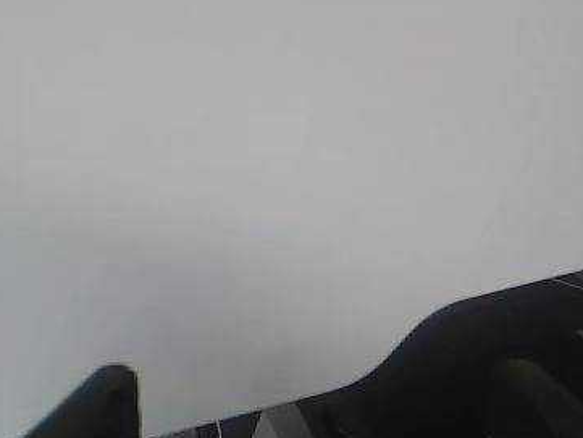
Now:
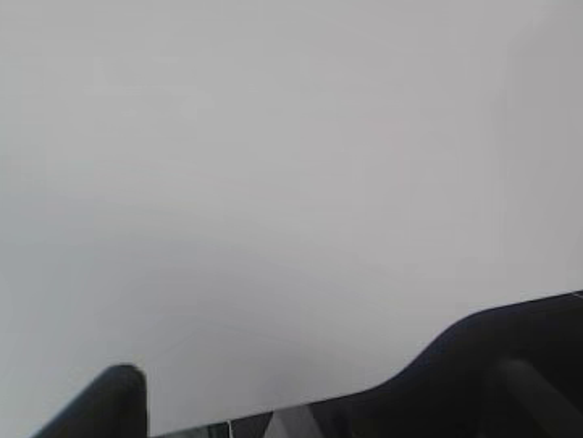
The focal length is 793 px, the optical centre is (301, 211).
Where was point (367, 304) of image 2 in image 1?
[343, 300]
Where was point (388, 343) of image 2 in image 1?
[365, 337]
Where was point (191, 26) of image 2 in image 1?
[154, 30]
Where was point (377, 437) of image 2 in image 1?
[364, 432]
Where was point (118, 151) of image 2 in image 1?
[86, 158]
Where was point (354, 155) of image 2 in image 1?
[323, 152]
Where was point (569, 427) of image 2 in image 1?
on the gripper
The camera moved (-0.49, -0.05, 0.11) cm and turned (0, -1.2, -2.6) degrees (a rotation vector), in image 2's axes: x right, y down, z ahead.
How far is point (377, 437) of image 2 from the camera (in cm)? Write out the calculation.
Same point in image 1: (364, 432)
Lens distortion: small
Corrected for the turn = (364, 432) rotated by (0, 1.2, 2.6) degrees = (371, 435)
Disparity in x = 371 - 377 = -6 px, too small to triangulate
Estimated depth ~ 71.8 cm
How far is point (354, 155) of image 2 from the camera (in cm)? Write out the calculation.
Same point in image 1: (323, 152)
Lens distortion: small
Corrected for the turn = (323, 152) rotated by (0, 1.2, 2.6) degrees = (342, 153)
Disparity in x = 342 - 354 = -12 px
Pixels from centre = 342 - 301 = 41 px
Depth = (focal length * move right - pixels from centre * move ahead) / disparity = (793 * (-0.49) - 41 * 0.11) / (-12) = (-388.57 - 4.51) / (-12) = -393.08 / (-12) = 32.8 cm
